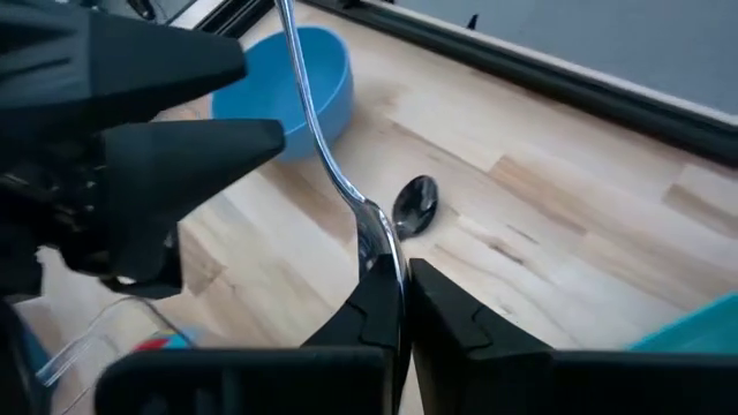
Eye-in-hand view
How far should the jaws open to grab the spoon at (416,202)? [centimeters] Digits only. 3.7
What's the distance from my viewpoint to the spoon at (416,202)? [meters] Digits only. 0.317
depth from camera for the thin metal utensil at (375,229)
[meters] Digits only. 0.105
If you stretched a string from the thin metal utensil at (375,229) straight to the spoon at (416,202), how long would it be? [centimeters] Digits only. 21.5
